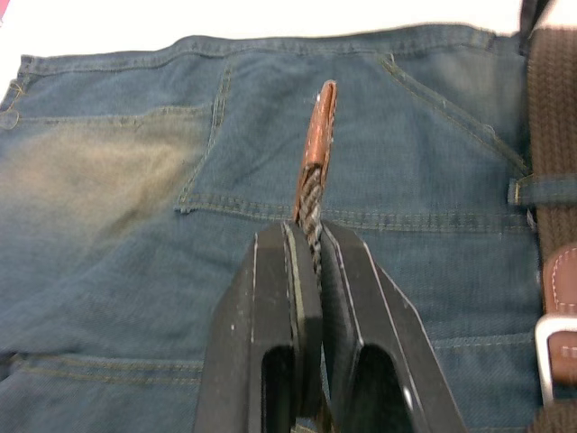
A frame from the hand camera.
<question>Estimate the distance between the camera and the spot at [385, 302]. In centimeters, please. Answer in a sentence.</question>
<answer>The spot at [385, 302] sits 6.5 cm from the camera.</answer>
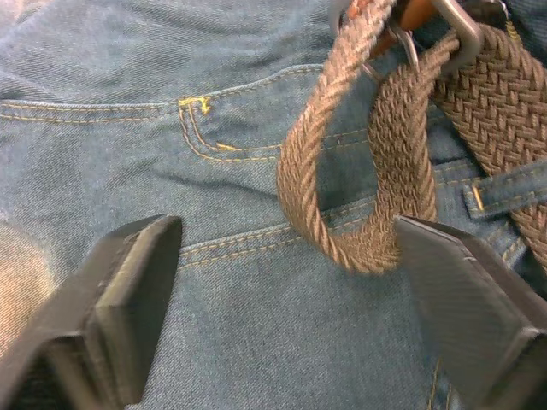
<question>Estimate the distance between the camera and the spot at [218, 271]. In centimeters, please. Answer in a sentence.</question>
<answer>The spot at [218, 271] sits 15.5 cm from the camera.</answer>
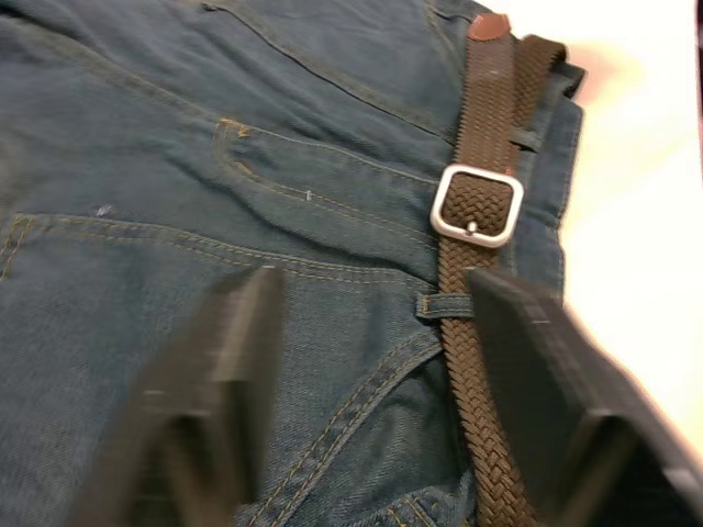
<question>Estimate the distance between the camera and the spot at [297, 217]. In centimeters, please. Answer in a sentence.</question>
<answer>The spot at [297, 217] sits 22.0 cm from the camera.</answer>
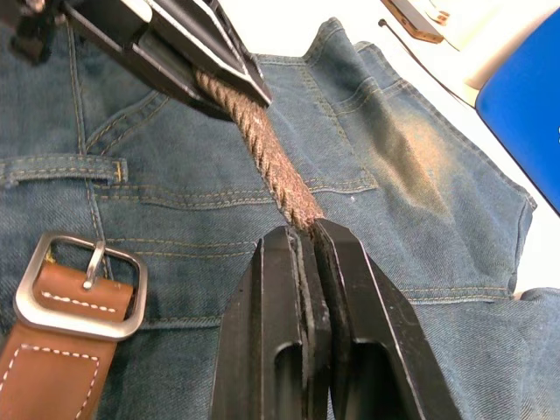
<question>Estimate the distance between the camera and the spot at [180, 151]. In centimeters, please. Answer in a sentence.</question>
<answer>The spot at [180, 151] sits 19.0 cm from the camera.</answer>
